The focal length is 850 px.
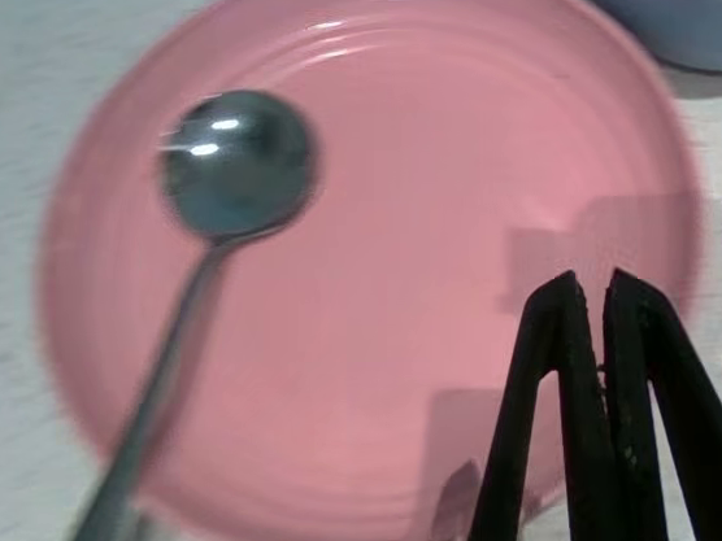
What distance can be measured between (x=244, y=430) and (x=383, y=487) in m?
0.049

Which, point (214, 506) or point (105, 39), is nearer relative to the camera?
point (214, 506)

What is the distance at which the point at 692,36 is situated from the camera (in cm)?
25.8

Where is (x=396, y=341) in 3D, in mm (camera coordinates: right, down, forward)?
(11, 22, 264)

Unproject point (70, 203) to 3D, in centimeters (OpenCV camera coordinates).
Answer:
(-9.1, -2.0, 29.1)

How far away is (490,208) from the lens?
0.889ft

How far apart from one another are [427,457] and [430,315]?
1.79 inches

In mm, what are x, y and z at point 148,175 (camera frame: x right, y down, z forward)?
(-68, -30, 297)

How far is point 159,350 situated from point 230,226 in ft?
0.146

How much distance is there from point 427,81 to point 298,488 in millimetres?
141

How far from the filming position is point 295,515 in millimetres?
237

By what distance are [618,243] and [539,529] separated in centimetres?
8.9

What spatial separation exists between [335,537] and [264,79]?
0.161 metres

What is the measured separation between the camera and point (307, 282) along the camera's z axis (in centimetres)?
28.0

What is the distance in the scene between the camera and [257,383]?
270mm

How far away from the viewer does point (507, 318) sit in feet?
0.840

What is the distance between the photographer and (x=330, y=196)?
0.287m

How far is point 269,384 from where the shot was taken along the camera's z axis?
26.9 centimetres

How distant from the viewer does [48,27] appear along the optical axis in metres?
0.357
